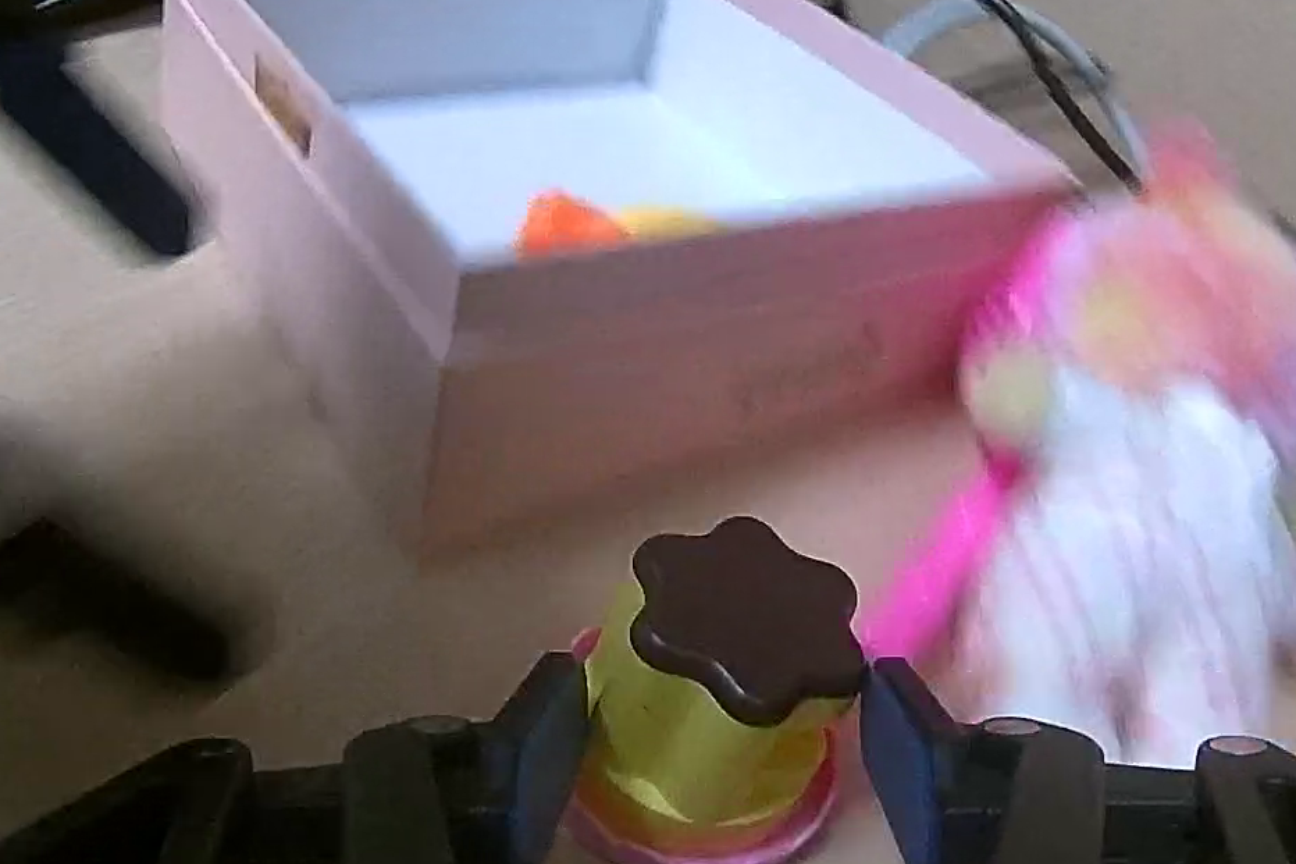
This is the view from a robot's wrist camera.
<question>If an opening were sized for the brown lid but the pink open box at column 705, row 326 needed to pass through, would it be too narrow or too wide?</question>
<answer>Too narrow</answer>
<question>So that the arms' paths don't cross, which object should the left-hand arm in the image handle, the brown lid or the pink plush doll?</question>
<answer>The brown lid</answer>
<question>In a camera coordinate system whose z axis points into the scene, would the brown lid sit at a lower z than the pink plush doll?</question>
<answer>Yes</answer>
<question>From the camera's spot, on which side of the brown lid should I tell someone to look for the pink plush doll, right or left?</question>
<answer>Right</answer>
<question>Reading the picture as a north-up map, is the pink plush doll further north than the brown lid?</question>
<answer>Yes</answer>
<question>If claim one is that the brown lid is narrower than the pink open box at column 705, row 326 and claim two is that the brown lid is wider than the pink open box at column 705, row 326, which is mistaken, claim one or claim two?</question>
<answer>Claim two</answer>
